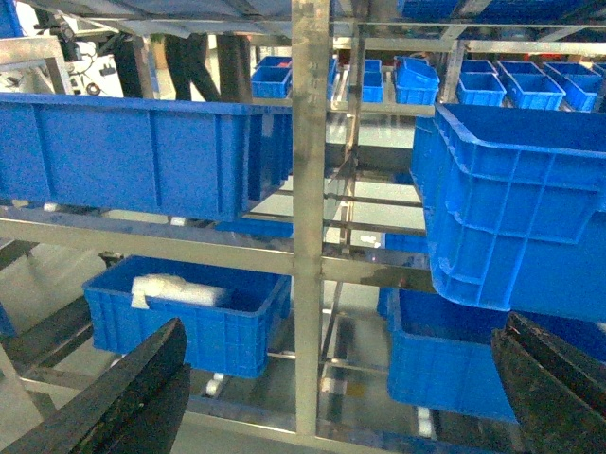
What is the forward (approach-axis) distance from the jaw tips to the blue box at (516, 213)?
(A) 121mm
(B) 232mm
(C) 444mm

B

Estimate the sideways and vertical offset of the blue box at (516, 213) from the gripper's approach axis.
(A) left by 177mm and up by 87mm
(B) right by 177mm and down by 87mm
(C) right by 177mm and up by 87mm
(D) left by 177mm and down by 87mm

B

